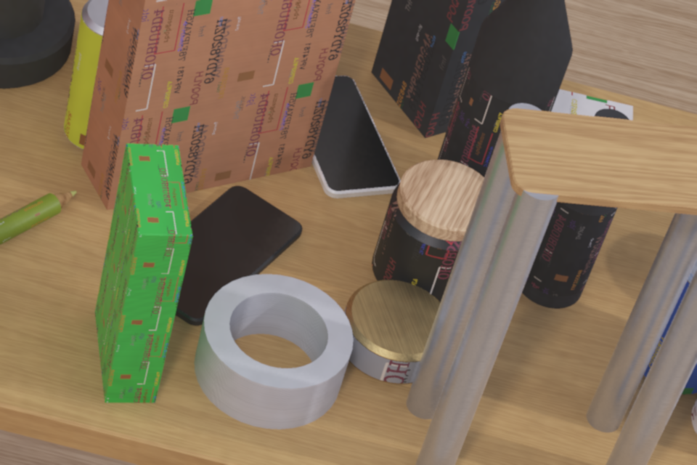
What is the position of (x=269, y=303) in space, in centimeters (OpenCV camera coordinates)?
(-6.1, 5.5, 168.2)

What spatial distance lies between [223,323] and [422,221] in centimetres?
17.9

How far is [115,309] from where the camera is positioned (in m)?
1.585

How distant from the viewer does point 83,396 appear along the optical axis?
64.02 inches

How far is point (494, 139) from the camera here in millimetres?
1756

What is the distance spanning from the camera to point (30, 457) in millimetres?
2739

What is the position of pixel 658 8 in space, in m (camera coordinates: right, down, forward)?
(0.520, -0.376, 3.662)

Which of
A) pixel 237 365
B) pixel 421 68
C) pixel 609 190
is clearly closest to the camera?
pixel 609 190

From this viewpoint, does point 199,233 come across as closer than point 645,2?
Yes

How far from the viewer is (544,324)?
1.778 meters

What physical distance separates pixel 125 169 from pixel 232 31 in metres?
0.177

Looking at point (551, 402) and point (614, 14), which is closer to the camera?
point (551, 402)

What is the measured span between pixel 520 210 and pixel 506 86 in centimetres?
30.2

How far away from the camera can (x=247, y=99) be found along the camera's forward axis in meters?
1.747

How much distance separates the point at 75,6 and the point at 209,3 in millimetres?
319

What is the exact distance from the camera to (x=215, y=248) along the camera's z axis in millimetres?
1749

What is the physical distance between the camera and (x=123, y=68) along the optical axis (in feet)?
5.492
